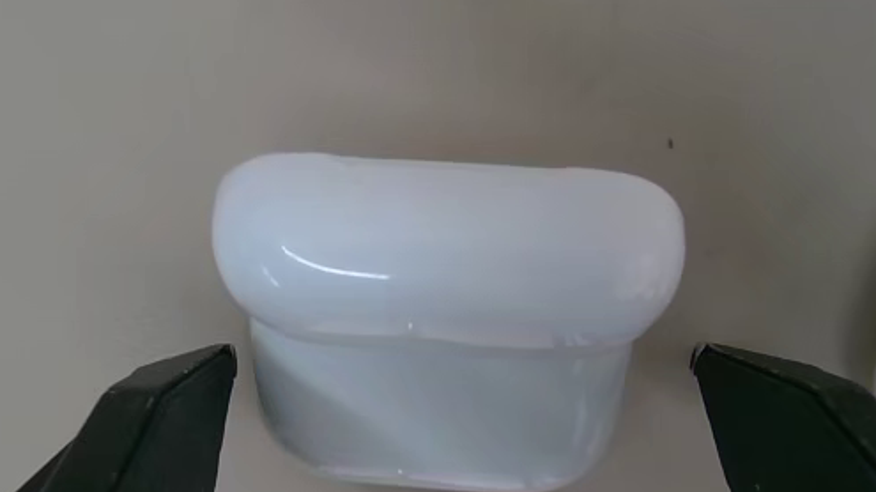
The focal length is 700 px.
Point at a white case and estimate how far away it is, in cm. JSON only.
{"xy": [445, 342], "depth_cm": 7.8}
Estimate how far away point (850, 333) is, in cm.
9.9
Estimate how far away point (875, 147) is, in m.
0.09
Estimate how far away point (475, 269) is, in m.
0.07
